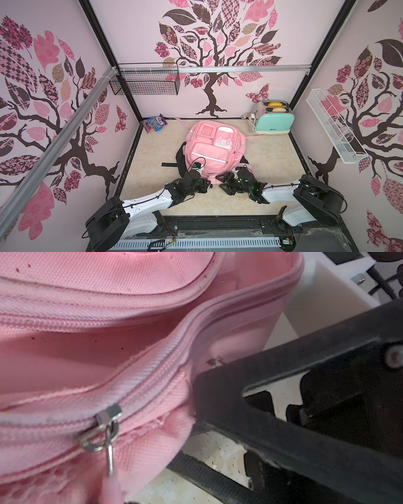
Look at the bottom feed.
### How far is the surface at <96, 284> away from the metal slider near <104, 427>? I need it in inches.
1.6 inches

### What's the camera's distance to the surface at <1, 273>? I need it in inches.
2.8 inches

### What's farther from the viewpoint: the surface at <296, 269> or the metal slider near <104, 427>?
the surface at <296, 269>

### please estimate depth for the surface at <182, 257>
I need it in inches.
5.0 inches

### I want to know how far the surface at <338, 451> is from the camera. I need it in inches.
4.2 inches

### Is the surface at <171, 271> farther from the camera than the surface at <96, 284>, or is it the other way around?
the surface at <171, 271>

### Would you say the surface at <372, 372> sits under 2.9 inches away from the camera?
no

